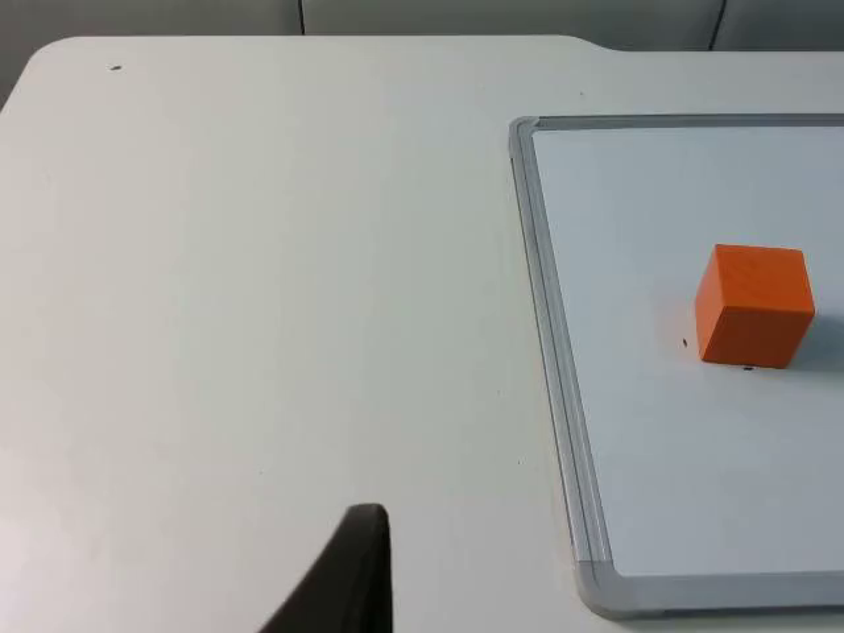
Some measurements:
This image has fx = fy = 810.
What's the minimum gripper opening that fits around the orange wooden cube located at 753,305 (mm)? 66 millimeters
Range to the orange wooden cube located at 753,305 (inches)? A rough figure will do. 17 inches
